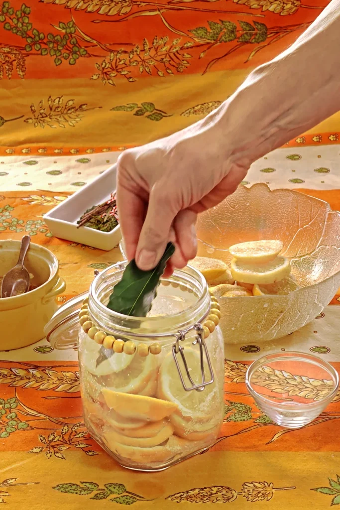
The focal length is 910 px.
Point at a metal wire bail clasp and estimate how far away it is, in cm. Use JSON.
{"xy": [202, 358], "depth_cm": 65.5}
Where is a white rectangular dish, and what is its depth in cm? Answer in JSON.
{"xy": [78, 207], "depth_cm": 109.3}
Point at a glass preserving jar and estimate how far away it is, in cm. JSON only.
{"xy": [149, 369], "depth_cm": 66.5}
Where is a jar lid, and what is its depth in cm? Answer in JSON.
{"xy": [65, 324], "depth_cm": 75.3}
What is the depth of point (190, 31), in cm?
141.1
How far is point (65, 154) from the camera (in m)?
1.29
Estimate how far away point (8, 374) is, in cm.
79.6
